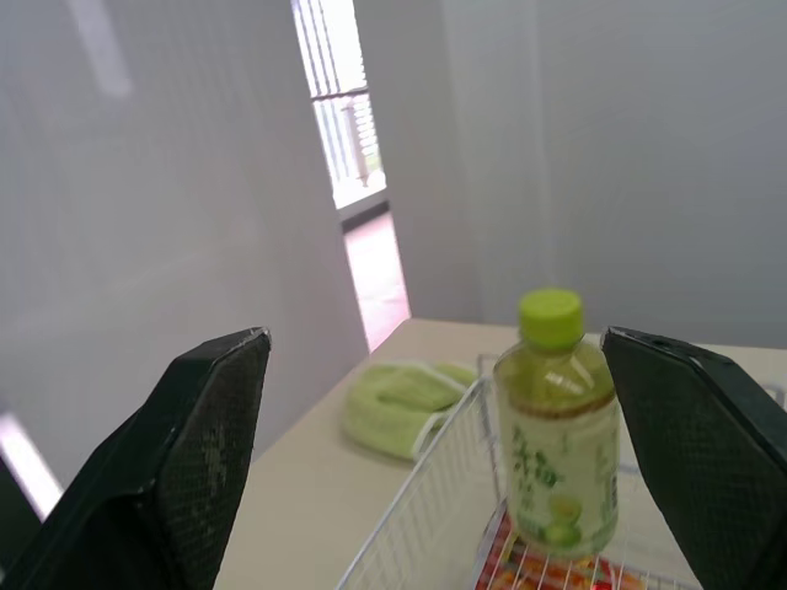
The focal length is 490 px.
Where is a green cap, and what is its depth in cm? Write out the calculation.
Pixel: (550, 312)
Edge pixels: (520, 319), (582, 319)
Size in pixels = 582 - 520 = 62 px
True size ≈ 2.6 cm
Depth = focal length × true size / size in pixels = 490 × 2.6 / 62 = 20.5 cm
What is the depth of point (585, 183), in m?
0.82
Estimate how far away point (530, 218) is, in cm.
88.0
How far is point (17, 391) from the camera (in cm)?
54.6
